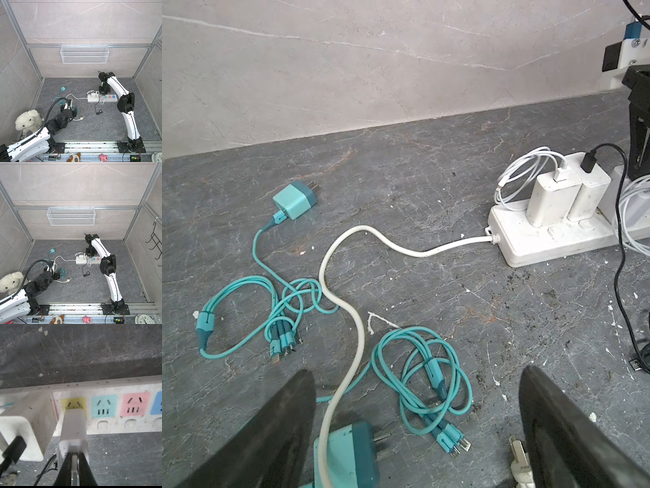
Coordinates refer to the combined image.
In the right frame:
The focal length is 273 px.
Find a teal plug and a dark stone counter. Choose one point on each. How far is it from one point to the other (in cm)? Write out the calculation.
Teal plug: pixel (353, 451), depth ≈ 21.3 cm
Dark stone counter: pixel (449, 139), depth ≈ 51.5 cm
Difference across the image ≈ 34.3 cm
Depth difference = 51.5 - 21.3 = 30.2 cm
Straight-line distance = √(difference across the image² + depth difference²) = √(34.3² + 30.2²) = 45.7 cm
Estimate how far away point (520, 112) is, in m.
0.569
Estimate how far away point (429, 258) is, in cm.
35.6
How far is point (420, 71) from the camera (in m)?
0.528
